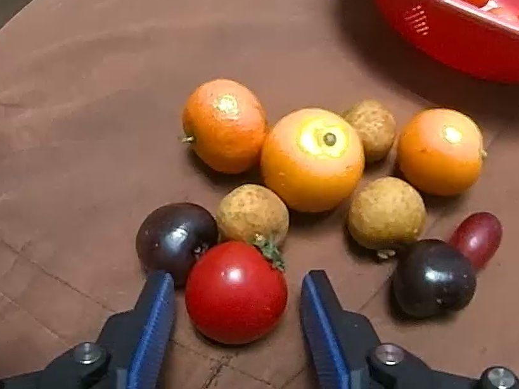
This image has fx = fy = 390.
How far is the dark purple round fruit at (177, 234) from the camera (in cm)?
13.3
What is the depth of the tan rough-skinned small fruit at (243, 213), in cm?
12.8
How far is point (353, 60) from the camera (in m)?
0.204
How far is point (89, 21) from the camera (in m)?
0.254
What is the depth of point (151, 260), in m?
0.127
